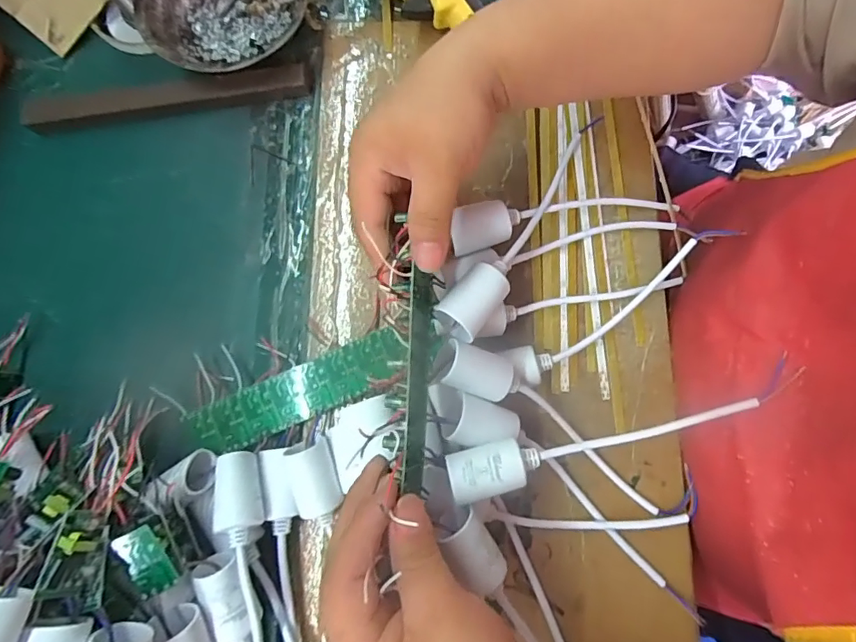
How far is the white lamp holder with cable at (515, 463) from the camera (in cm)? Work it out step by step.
Endpoints: (450, 481), (775, 394)
True span ~ 19.5 cm
Span in the image = sqrt((775 - 450)**2 + (481 - 394)**2) = 336 px
Focal length ~ 510 px
Distance from the camera = focal length * true span / span in the image = 510 * 19.5 / 336 = 29.6 cm
